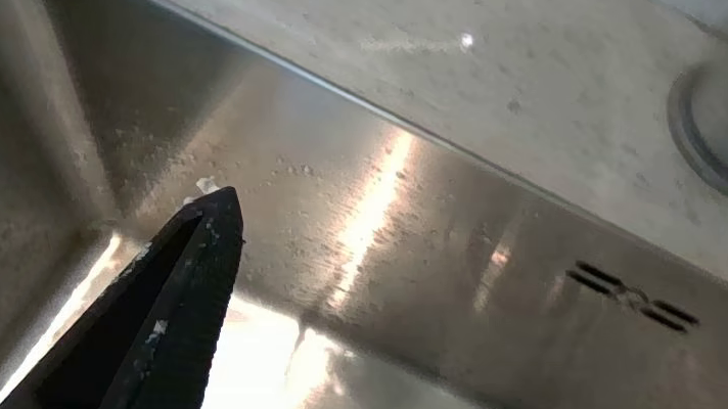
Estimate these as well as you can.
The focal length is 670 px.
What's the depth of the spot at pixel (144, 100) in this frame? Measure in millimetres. 281
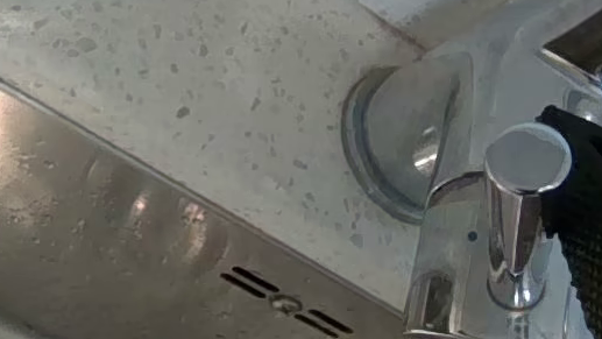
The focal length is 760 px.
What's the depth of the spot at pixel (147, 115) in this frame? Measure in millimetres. 216
